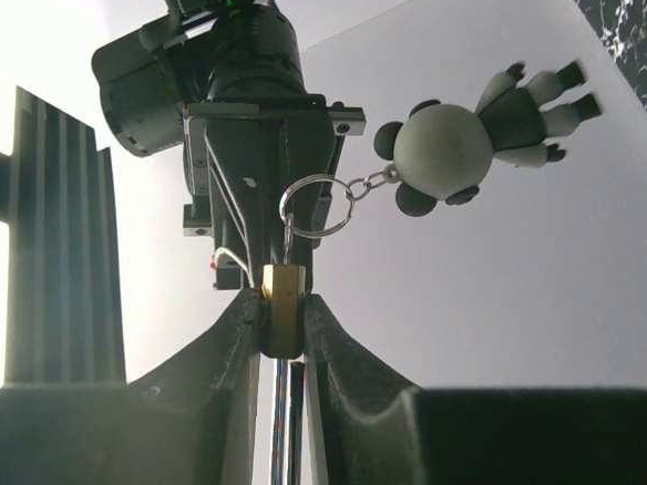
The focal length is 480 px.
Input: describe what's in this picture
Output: Dark gripper fingers hold a small brass-coloured piece attached to a ring and a panda keychain, with a black robot arm behind it and a pale surface in the background.
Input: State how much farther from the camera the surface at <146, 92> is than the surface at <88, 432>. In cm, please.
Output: Around 24.3 cm.
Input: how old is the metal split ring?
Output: The photo can't show how old the ring is.
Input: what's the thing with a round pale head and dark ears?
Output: a panda figure keychain
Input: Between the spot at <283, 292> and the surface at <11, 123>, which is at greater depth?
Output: The surface at <11, 123>.
